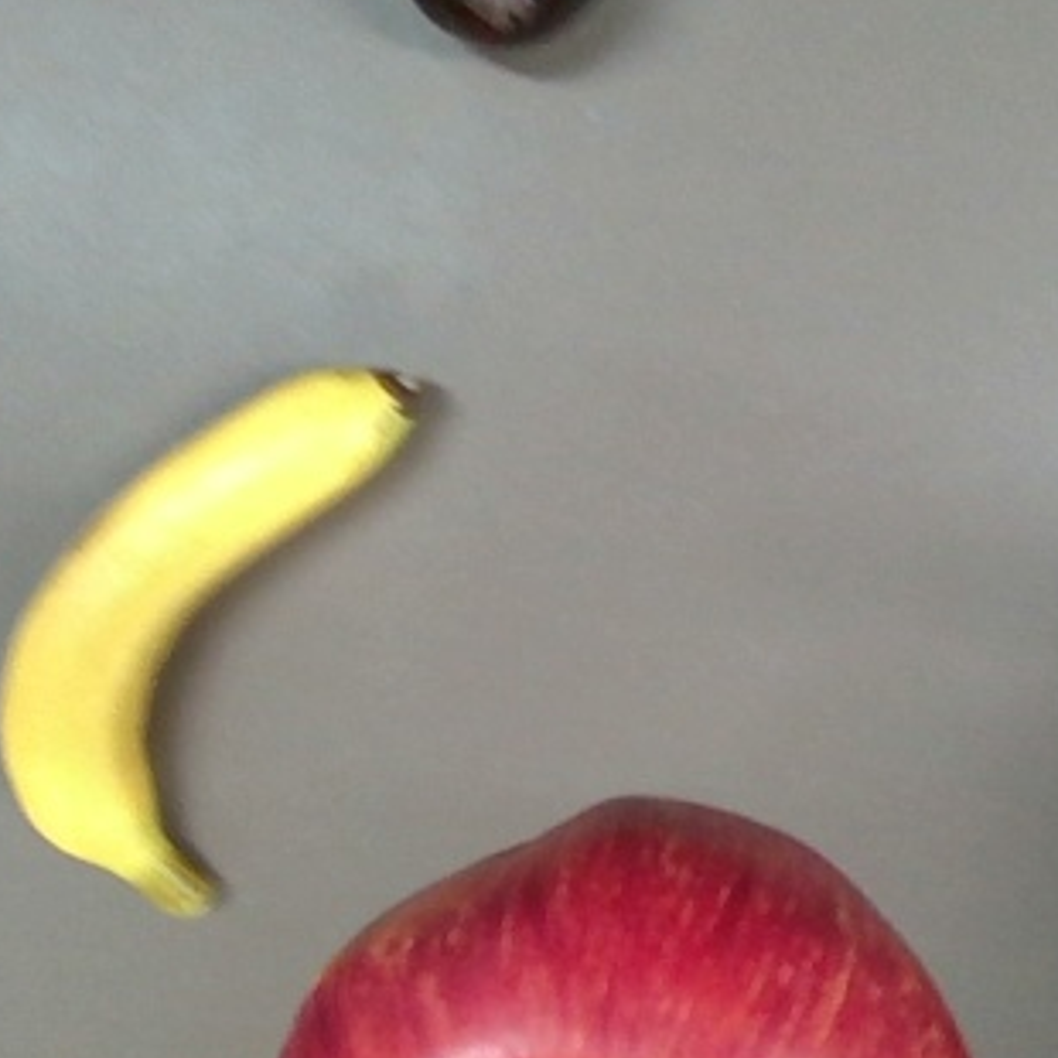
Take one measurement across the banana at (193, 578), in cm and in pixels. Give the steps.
Actual size ≈ 16.4 cm
Edges: (76, 860), (273, 387)
Apparent size = √((273 - 76)² + (860 - 387)²) = 512 px
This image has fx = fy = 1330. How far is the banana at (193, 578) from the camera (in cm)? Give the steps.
Distance from the camera = focal length × actual size / apparent size = 1330 × 16.4 / 512 = 42.6 cm
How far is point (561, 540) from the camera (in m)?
0.43
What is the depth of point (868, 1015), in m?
0.12
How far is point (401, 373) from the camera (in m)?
0.41
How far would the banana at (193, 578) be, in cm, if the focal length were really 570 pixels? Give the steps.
Distance from the camera = focal length × actual size / apparent size = 570 × 16.4 / 512 = 18.3 cm
